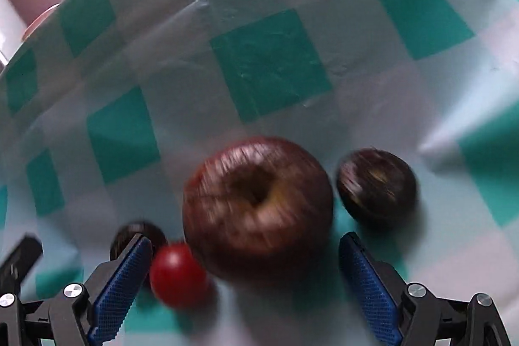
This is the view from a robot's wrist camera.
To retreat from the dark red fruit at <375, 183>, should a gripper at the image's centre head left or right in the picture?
left
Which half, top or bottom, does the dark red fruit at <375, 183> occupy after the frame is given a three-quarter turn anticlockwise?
bottom
